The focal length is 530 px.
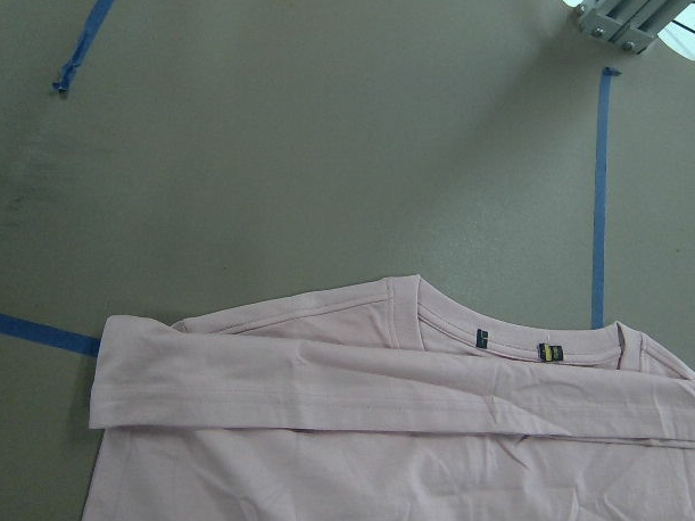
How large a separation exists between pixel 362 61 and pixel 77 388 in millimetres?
301

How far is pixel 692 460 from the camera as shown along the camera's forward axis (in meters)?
0.365

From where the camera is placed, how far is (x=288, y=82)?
38.8cm

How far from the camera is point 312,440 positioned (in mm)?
308

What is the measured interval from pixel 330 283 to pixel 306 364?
2.21 inches

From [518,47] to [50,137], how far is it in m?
0.373

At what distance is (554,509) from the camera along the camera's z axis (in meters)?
0.330

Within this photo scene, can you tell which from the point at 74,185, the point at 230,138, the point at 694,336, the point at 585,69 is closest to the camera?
the point at 74,185

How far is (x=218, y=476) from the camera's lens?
29.0cm

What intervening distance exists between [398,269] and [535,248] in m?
0.111

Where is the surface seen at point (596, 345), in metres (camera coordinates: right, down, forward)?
(0.178, 0.061, 0.378)

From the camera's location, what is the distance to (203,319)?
31.7 centimetres

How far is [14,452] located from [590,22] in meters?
0.534

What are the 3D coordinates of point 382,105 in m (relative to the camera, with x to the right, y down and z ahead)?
(0.027, -0.118, 0.403)

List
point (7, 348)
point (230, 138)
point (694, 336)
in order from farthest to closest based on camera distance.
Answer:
point (694, 336) → point (230, 138) → point (7, 348)

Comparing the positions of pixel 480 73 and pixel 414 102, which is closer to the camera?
pixel 414 102

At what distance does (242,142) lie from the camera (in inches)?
14.27

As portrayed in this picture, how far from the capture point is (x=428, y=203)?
0.384 meters

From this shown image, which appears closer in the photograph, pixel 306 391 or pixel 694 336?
pixel 306 391

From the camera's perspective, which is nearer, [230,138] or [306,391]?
[306,391]

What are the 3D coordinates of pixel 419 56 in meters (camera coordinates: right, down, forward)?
(0.058, -0.165, 0.428)

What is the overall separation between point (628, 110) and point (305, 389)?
37.6 cm

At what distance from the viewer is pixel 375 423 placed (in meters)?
0.319
